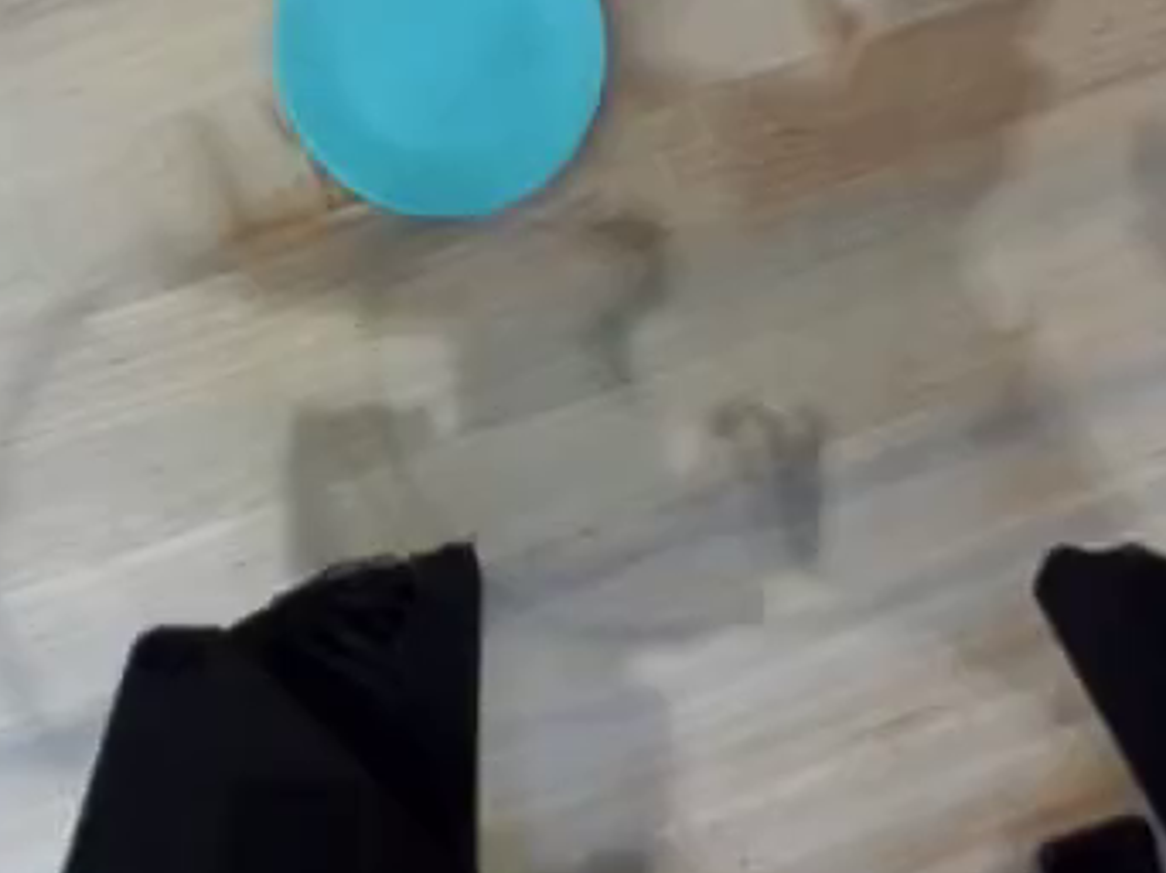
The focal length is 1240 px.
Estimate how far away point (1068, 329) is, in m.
0.47
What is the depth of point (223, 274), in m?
0.44
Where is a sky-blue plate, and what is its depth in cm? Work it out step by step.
Pixel: (441, 11)
Edge pixels: (277, 47), (605, 47)
Span in pixels = 605 - 277 = 328 px
Physical span ≈ 11.3 cm
Distance = focal length × physical span / span in pixels = 1240 × 11.3 / 328 = 42.7 cm
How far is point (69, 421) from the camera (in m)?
0.44
